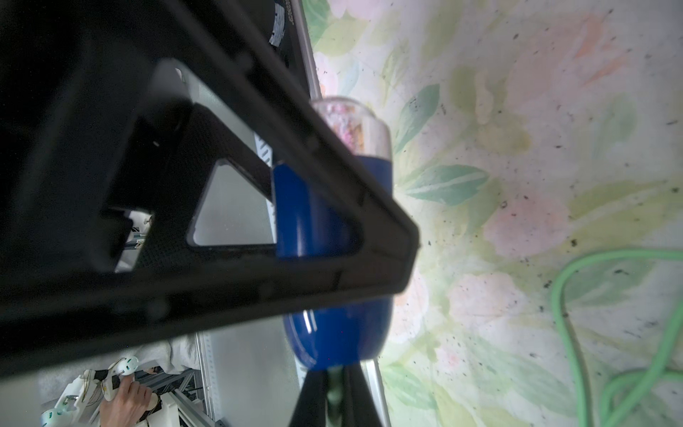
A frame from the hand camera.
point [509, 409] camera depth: 15.0 centimeters
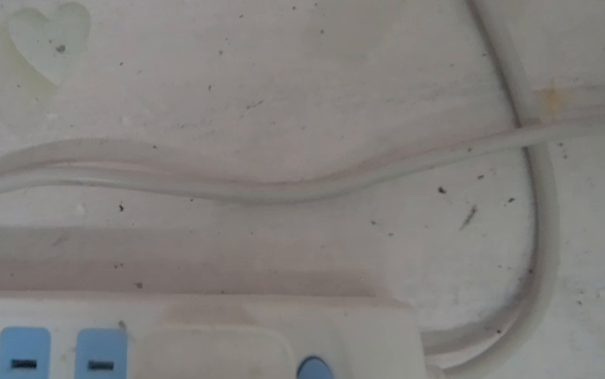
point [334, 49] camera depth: 19.7 centimeters
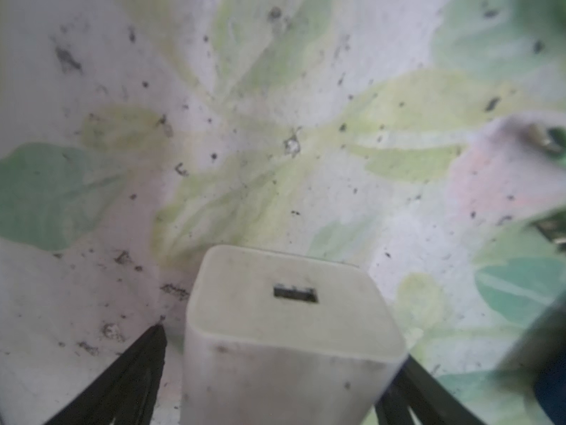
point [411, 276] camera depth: 8.5 centimeters
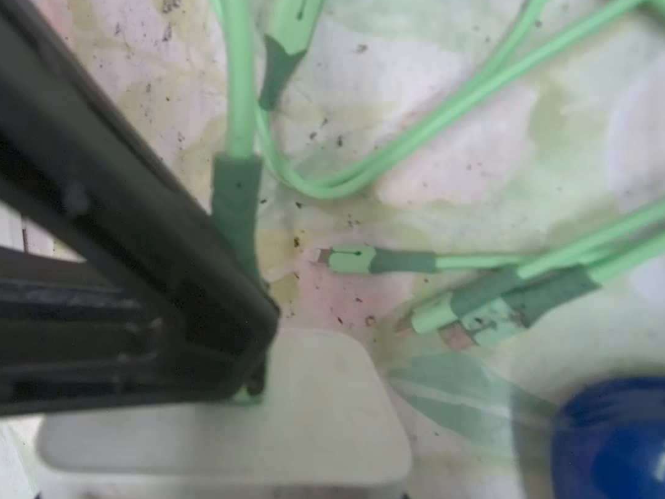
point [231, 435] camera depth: 6.5 centimeters
